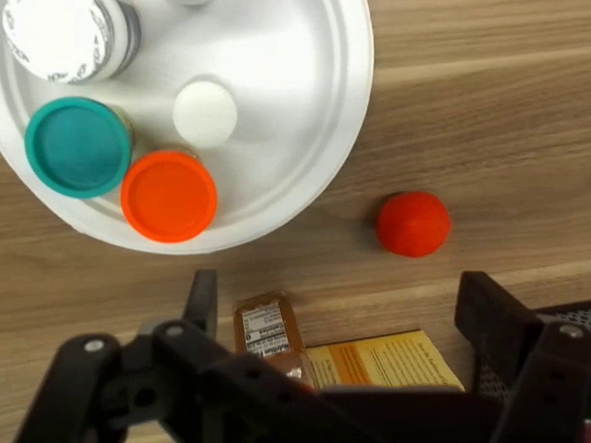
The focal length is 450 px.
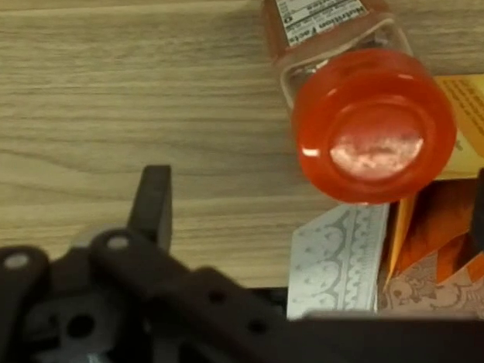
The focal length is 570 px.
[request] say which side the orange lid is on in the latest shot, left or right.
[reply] Right.
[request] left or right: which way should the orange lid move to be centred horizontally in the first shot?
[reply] Right.
